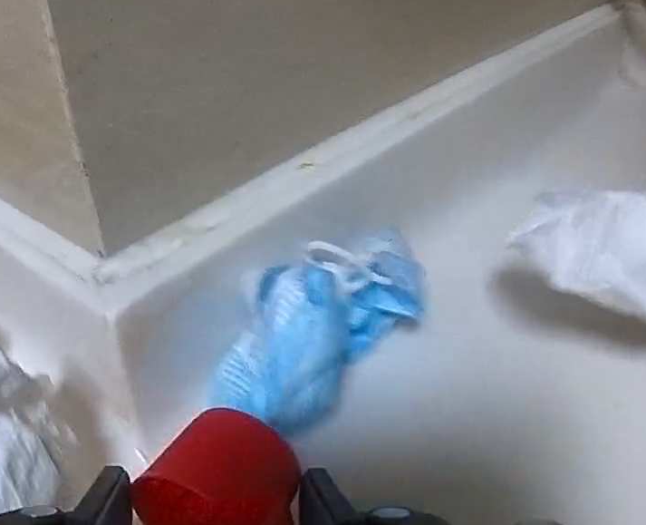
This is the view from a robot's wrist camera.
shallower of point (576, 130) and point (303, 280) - Point (303, 280).
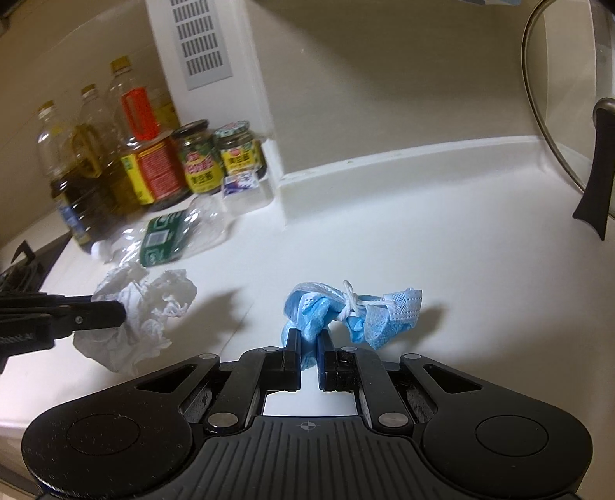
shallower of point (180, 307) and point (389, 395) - Point (389, 395).
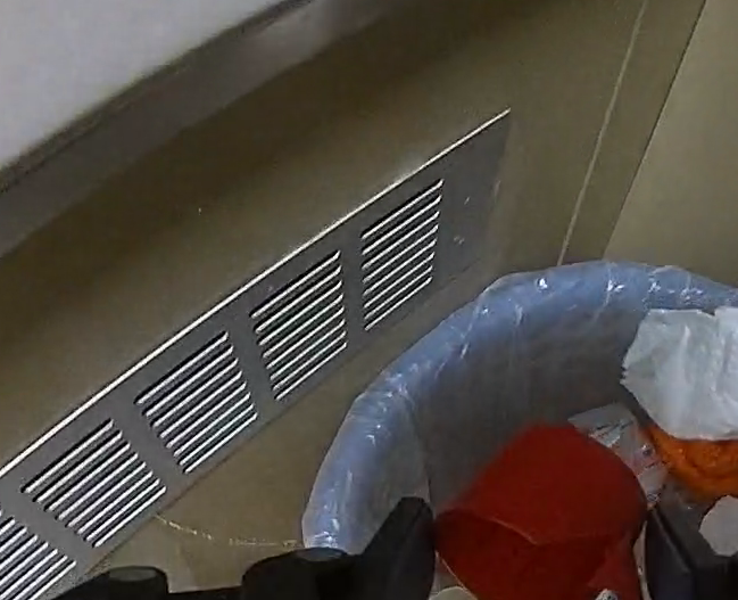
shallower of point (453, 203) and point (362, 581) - Point (362, 581).
